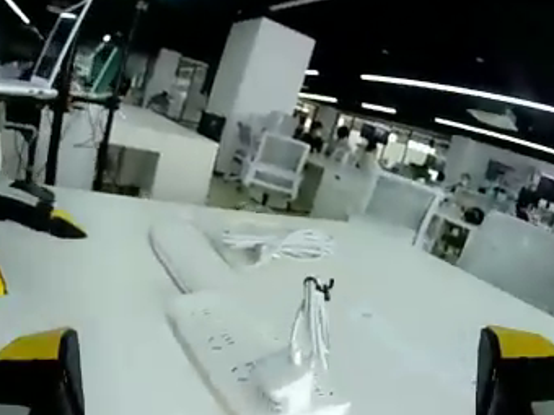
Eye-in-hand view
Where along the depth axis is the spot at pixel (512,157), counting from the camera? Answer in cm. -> 397.7 cm
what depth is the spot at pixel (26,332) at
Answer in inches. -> 9.8 in
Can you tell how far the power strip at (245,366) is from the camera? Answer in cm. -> 28.5 cm
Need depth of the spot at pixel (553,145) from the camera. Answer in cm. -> 355.9 cm
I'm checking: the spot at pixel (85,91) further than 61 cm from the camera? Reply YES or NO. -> YES
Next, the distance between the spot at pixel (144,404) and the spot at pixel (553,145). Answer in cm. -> 520.0 cm
